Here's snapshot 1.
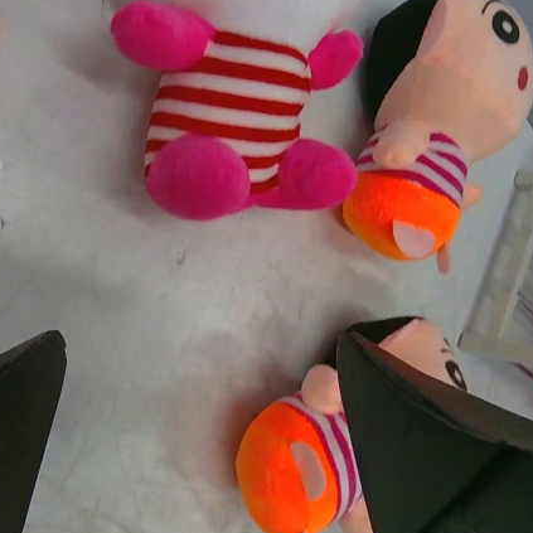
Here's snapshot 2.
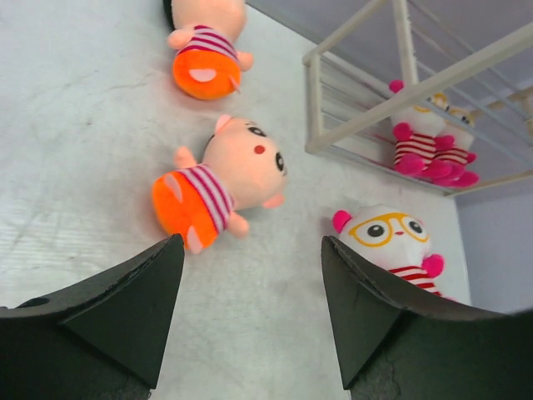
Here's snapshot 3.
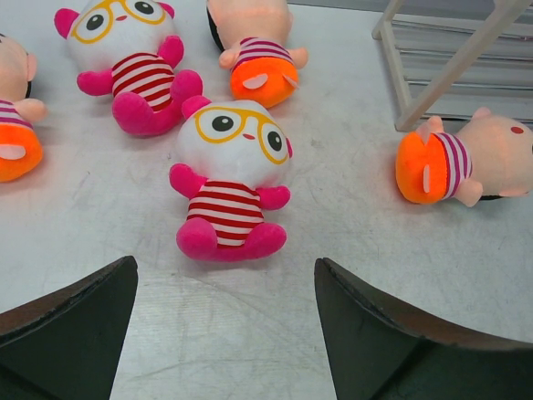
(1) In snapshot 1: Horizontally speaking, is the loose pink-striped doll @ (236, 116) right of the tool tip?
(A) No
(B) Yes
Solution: B
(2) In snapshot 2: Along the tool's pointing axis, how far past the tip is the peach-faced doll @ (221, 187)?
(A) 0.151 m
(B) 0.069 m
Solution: A
